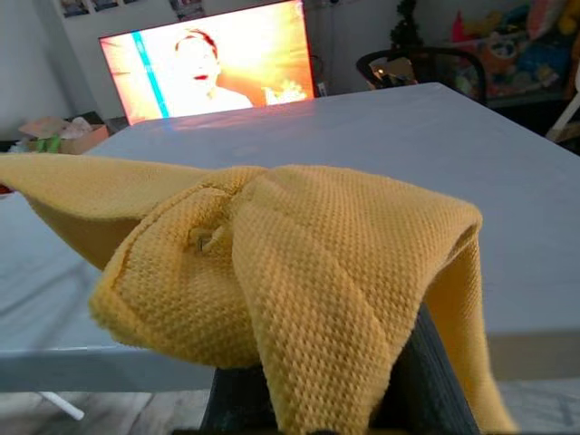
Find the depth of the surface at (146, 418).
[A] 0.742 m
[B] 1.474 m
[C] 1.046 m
C
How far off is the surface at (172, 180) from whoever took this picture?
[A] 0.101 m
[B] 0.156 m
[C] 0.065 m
A
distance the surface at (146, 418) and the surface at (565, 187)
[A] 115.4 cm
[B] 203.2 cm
A
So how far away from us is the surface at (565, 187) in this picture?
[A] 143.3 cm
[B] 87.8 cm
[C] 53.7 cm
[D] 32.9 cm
D
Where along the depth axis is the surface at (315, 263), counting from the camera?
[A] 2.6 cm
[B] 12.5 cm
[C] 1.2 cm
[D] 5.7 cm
D
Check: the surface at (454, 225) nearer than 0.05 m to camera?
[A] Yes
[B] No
B
